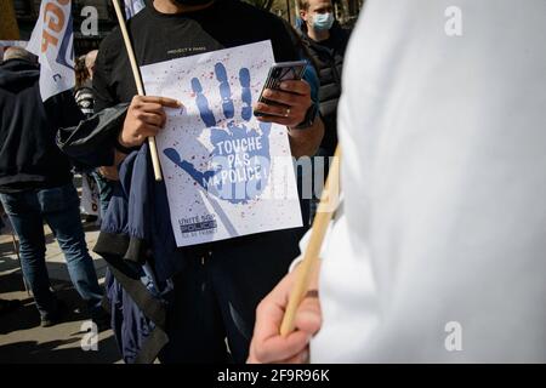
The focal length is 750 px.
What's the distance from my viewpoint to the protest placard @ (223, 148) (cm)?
154.6 centimetres
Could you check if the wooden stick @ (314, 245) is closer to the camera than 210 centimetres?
yep
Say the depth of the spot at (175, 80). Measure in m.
1.531 metres
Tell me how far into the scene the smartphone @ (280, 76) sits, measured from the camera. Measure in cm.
140.6 centimetres
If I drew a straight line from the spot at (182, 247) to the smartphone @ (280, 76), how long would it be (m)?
0.415 metres
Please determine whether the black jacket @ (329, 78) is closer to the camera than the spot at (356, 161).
nope
